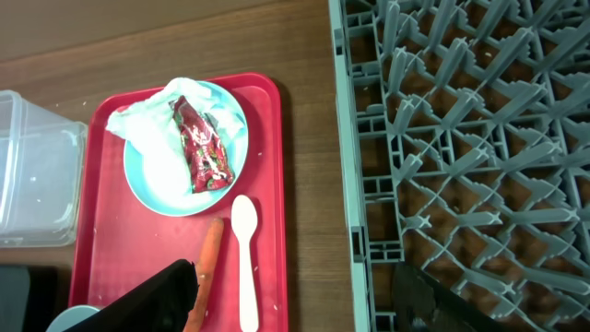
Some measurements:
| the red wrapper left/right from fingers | left by 0.12m |
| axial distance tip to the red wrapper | 0.29m |
